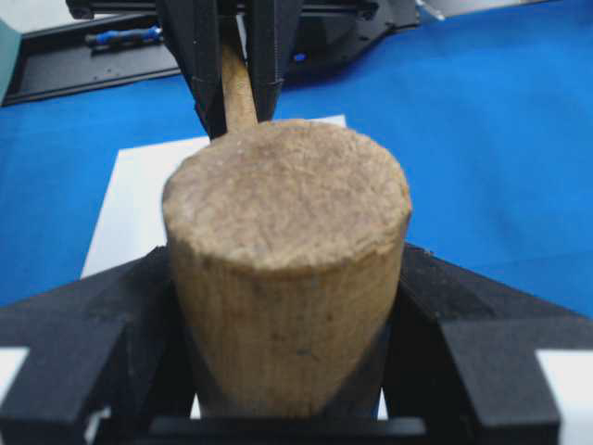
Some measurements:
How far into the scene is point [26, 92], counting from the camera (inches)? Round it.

28 inches

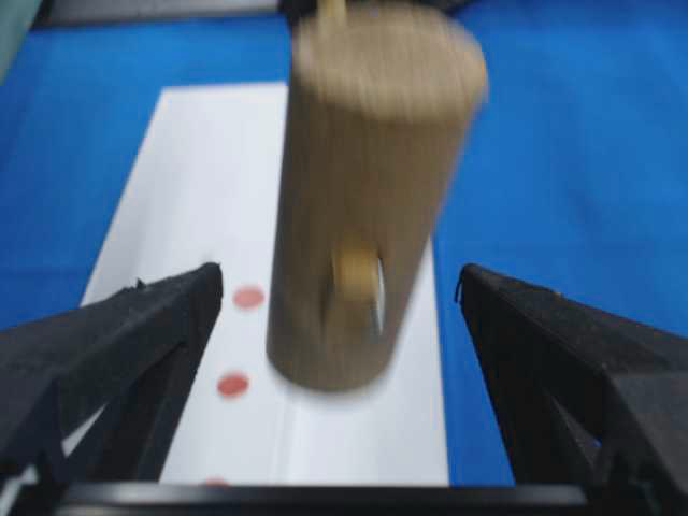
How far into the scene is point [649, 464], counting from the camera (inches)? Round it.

3 inches

